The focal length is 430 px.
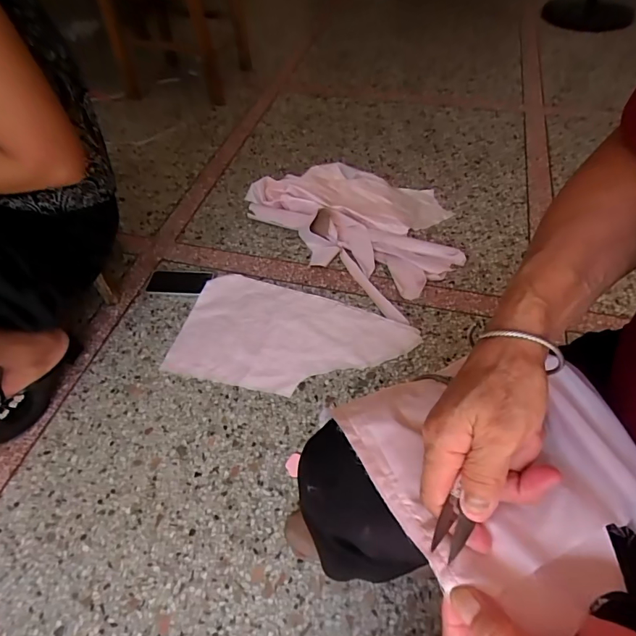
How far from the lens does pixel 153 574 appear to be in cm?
68.3

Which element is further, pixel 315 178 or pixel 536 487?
pixel 315 178

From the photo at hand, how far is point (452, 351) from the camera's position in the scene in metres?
0.918

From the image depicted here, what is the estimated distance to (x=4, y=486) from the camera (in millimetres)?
773

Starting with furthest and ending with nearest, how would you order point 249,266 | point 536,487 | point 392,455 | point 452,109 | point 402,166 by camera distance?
1. point 452,109
2. point 402,166
3. point 249,266
4. point 392,455
5. point 536,487

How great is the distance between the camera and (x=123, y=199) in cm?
126.4

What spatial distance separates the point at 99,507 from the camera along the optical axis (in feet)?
2.450

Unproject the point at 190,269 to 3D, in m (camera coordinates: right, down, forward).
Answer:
(-0.328, -0.125, 1.096)

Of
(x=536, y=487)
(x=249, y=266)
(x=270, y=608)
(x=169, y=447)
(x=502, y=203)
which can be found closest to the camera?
(x=536, y=487)

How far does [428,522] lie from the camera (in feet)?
0.913

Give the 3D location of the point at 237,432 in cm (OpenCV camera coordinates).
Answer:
(-15.5, 22.2, 82.6)

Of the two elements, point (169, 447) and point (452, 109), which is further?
point (452, 109)

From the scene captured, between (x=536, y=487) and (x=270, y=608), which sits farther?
(x=270, y=608)

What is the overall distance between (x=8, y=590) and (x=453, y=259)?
1076 millimetres

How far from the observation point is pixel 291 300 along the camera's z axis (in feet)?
3.319

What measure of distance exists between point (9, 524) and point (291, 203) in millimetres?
921

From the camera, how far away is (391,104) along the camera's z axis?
160.4 centimetres

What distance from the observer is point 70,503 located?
75.2 centimetres

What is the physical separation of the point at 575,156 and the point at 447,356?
0.897 metres

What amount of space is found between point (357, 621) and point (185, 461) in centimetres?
39.0

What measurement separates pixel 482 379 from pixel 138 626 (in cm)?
67.9

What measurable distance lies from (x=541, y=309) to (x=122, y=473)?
769mm

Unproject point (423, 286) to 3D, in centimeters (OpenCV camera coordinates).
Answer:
(25.5, -7.6, 103.5)
